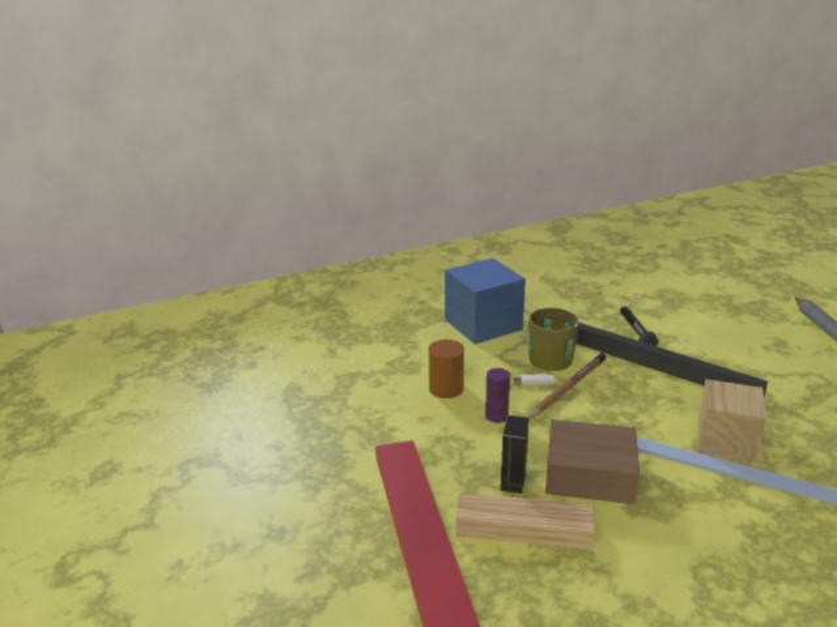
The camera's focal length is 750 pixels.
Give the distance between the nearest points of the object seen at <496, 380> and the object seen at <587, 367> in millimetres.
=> 15
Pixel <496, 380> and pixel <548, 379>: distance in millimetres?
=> 84
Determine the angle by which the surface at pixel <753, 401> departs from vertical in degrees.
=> 90
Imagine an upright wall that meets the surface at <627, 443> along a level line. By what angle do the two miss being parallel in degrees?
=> 90
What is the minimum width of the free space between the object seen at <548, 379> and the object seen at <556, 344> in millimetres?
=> 16
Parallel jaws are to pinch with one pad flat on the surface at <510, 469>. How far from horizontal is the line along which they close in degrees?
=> 0
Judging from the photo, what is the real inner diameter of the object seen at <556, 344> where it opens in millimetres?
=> 42
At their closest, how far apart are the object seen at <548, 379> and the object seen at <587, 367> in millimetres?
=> 8
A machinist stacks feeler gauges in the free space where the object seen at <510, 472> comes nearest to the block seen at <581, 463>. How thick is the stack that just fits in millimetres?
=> 15
